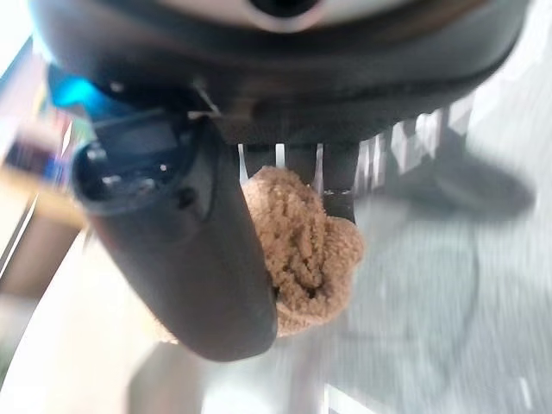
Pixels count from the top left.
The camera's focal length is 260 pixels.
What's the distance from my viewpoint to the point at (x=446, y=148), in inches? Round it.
6

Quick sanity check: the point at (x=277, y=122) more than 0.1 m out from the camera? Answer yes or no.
no

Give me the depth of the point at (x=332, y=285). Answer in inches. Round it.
3

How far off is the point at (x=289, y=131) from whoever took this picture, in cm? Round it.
6

